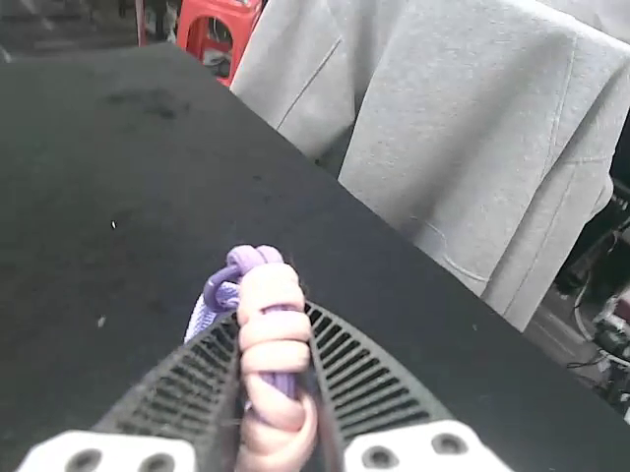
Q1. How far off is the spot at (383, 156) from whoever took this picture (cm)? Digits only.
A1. 65.3

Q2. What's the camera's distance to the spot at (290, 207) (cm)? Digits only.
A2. 50.6

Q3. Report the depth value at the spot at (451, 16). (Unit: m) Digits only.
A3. 0.548

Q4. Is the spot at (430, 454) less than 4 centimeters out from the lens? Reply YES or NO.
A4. NO.

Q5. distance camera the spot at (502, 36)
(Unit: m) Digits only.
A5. 0.530

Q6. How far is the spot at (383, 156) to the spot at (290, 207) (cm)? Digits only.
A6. 21.3

